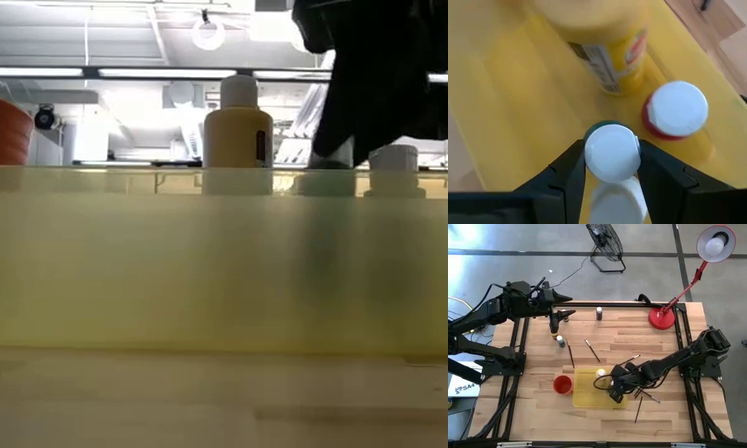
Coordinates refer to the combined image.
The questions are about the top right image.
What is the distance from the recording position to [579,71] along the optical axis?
0.724 ft

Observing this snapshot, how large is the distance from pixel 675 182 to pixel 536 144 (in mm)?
182

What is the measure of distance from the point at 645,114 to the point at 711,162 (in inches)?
4.58

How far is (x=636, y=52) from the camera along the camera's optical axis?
11.6 cm

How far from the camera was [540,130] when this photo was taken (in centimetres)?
22.2

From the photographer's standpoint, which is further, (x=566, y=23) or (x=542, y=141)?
(x=542, y=141)

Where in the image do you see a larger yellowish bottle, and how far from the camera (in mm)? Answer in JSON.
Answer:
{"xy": [605, 50], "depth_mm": 95}

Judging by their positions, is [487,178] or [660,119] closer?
[660,119]

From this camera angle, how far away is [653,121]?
0.103 meters

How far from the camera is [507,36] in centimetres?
24.3

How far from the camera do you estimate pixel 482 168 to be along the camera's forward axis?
0.230 metres

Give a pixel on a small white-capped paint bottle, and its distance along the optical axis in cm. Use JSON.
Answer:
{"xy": [612, 149], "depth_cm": 9.5}

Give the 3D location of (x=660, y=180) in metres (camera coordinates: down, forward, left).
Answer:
(0.025, 0.073, -0.023)

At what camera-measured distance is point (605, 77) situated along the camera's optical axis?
138mm

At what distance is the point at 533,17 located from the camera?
23.9cm

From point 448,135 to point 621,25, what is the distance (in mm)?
264

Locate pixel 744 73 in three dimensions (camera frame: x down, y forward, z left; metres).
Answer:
(-0.037, 0.189, -0.138)

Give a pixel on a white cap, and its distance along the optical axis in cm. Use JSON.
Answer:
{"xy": [675, 112], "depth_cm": 9.9}

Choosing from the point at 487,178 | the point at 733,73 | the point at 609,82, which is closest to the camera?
the point at 609,82

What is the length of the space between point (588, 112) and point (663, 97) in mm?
120
